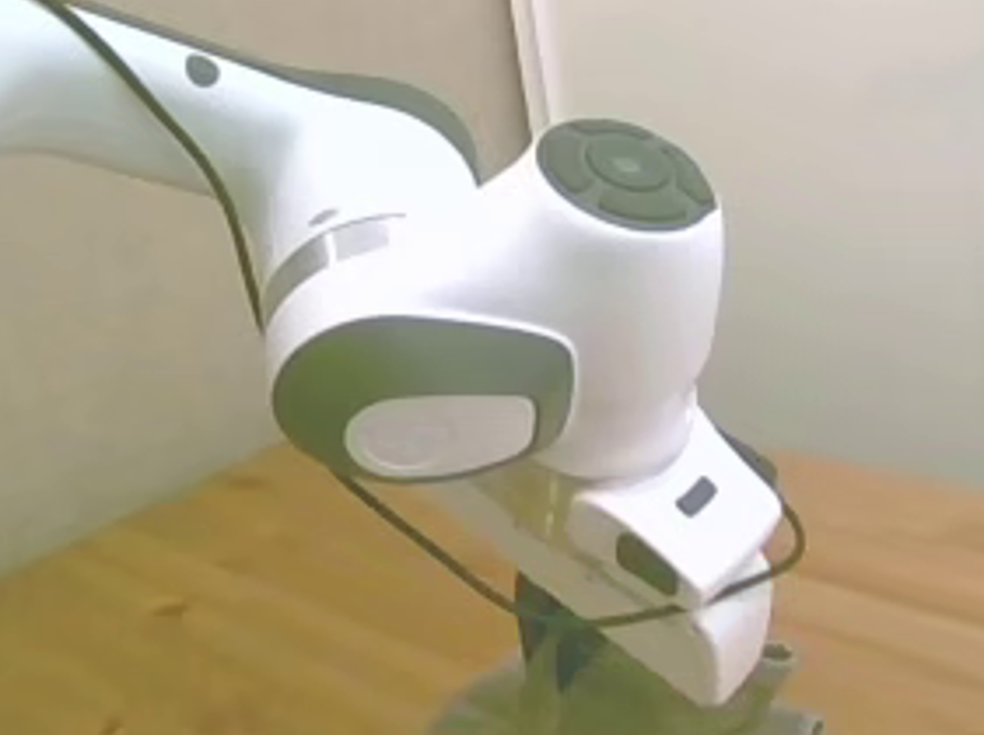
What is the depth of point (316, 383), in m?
0.483
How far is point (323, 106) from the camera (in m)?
0.558
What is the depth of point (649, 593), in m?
0.610
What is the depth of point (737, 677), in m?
0.599
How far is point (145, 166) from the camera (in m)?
0.541
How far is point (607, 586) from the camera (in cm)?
62.4
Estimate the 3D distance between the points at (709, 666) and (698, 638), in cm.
1.4
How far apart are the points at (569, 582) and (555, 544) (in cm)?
2.2
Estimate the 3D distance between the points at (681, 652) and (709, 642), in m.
0.034
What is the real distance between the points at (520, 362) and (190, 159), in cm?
16.5
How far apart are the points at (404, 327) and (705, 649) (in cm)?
21.6
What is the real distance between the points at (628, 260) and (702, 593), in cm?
15.4
